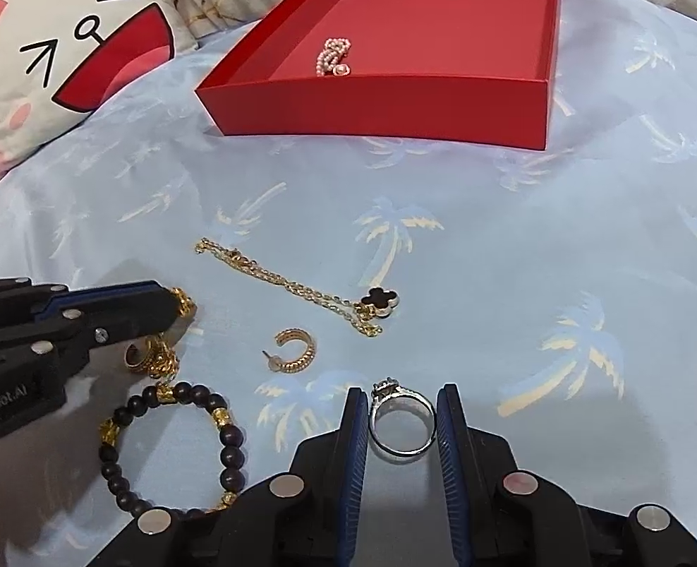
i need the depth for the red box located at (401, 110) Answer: 23.8 centimetres
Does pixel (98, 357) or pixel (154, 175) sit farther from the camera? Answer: pixel (154, 175)
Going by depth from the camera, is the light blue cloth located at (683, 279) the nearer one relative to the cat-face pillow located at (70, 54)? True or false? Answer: true
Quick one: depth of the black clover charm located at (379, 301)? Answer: 17.2 centimetres
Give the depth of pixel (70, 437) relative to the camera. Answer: 15.8 centimetres
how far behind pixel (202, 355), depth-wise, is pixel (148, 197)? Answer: 10.9 centimetres
